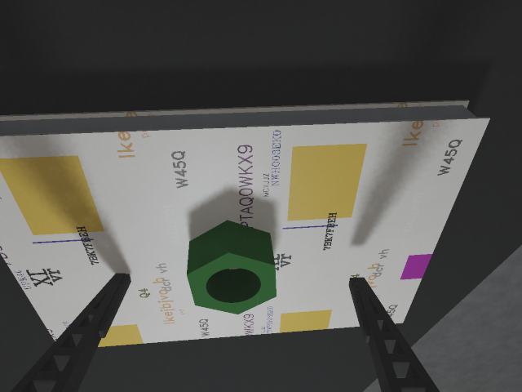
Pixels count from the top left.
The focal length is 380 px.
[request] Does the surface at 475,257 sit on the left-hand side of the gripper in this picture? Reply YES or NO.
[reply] NO
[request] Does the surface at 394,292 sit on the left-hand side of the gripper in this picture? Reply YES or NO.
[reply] NO
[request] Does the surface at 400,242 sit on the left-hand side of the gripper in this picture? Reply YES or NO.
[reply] NO
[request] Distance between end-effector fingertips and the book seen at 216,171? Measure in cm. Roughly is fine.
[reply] 5
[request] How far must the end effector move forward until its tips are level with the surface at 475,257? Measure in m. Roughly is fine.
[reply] 0.04
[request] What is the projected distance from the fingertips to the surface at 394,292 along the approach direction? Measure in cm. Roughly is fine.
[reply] 2
